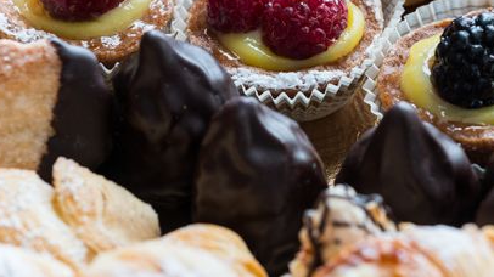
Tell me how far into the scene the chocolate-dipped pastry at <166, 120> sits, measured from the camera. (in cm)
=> About 25.8 cm.
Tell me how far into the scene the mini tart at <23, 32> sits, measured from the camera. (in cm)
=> About 31.3 cm.
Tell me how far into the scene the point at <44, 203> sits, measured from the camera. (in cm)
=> About 24.8 cm.
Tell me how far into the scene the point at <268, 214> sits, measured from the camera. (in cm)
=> About 24.9 cm.
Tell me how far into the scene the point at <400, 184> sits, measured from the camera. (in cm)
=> About 24.8 cm.
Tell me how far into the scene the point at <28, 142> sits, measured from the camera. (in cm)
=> About 26.0 cm.
